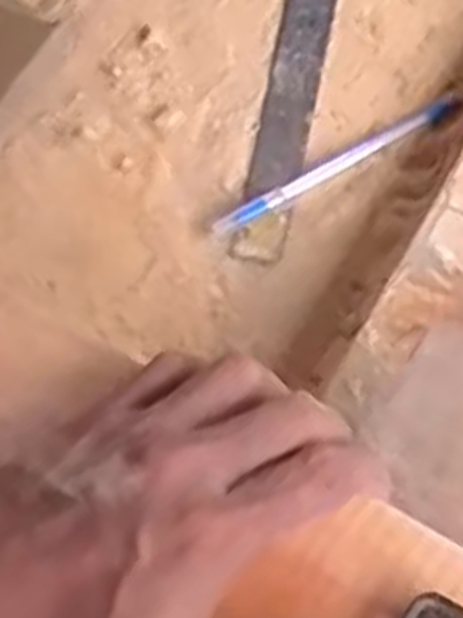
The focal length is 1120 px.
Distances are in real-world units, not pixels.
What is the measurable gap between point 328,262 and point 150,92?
0.140 meters

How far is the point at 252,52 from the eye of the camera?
62.4 cm

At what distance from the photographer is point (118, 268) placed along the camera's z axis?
1.885 ft

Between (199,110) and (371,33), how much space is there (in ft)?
0.344

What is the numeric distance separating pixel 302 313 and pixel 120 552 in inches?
9.83

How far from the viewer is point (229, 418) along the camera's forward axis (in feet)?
1.174

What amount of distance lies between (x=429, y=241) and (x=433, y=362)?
114 mm

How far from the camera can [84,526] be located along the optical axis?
0.337 meters

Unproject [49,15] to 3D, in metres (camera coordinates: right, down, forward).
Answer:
(-0.103, -0.167, 0.664)

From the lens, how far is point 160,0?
2.120 ft

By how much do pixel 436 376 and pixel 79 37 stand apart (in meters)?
0.320

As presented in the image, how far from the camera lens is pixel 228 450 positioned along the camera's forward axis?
34.7 cm

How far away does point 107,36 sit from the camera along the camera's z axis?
636 mm

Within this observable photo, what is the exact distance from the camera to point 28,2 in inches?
26.48

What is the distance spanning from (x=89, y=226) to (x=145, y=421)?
252mm

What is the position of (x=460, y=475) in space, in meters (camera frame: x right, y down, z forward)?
(0.086, 0.063, 0.413)

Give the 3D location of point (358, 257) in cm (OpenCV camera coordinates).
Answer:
(6.5, -2.6, 56.9)

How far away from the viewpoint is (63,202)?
0.601 meters
